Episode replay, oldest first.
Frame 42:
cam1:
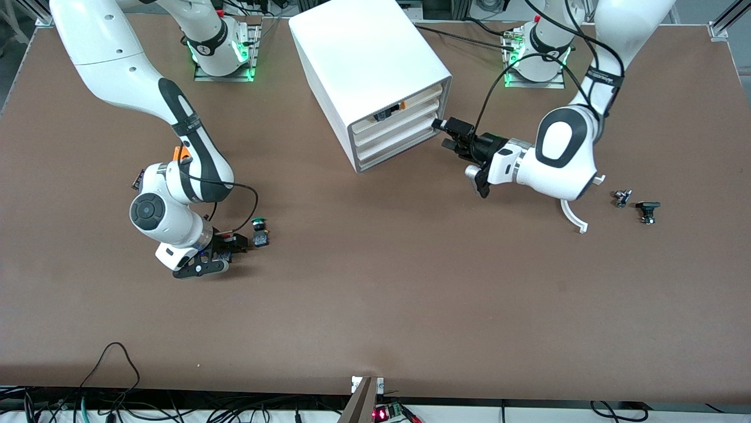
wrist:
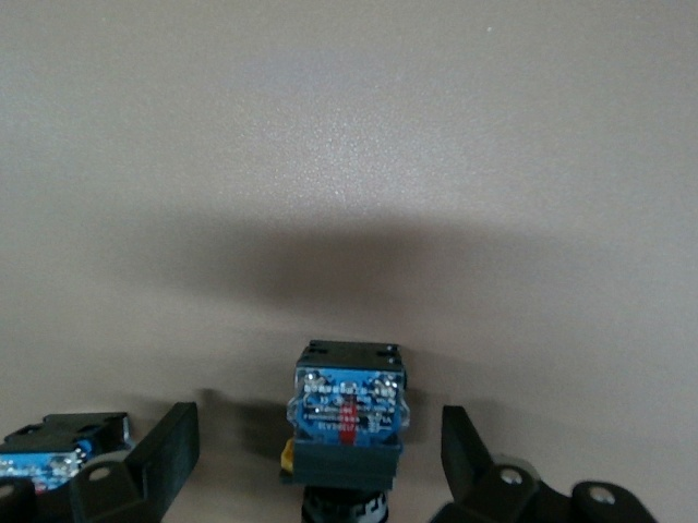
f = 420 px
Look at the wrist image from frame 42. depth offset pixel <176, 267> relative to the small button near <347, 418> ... 2.7 centimetres
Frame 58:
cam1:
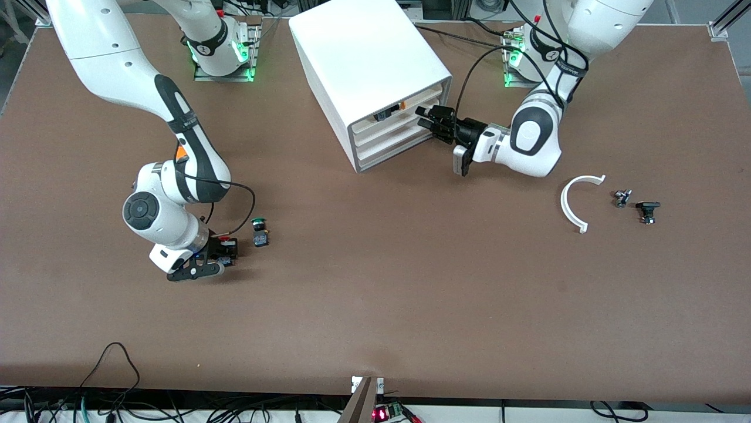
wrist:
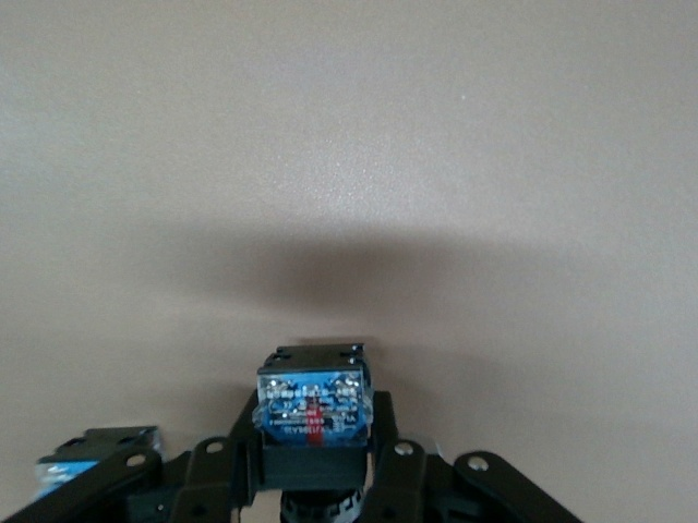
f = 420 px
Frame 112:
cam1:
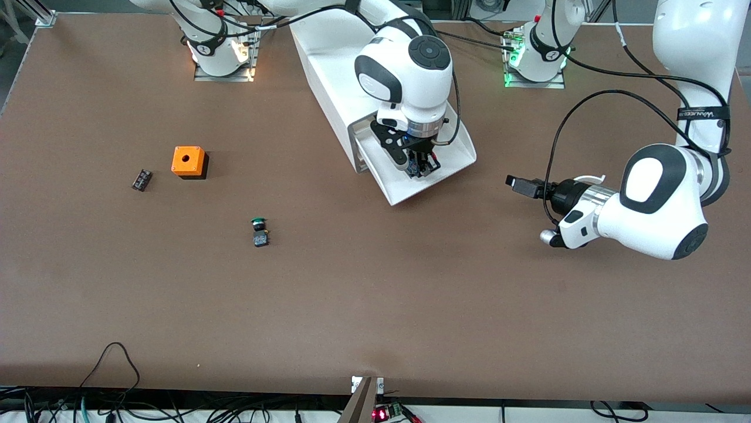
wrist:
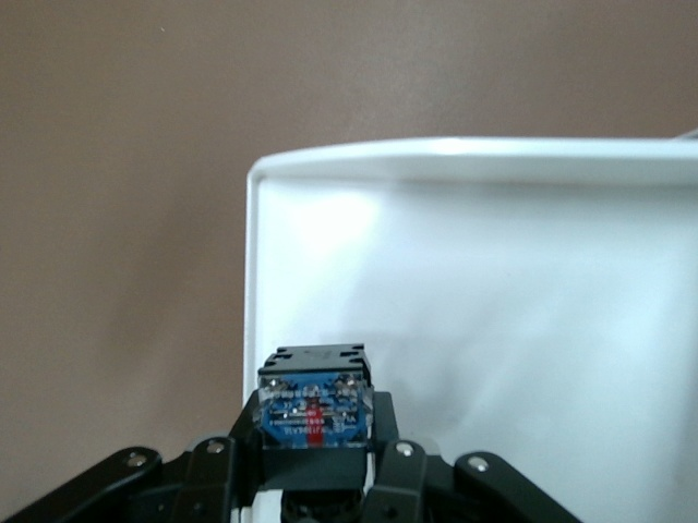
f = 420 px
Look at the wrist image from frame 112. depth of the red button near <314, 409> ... 12.7 centimetres
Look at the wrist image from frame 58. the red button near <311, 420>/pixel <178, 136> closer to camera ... the red button near <311, 420>
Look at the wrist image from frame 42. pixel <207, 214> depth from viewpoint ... 15.0 centimetres
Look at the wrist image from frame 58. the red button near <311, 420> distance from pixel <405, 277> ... 7.0 centimetres
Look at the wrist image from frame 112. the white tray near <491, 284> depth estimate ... 19.8 centimetres
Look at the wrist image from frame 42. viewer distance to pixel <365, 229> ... 14.8 centimetres
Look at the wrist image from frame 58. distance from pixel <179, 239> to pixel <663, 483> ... 22.7 centimetres
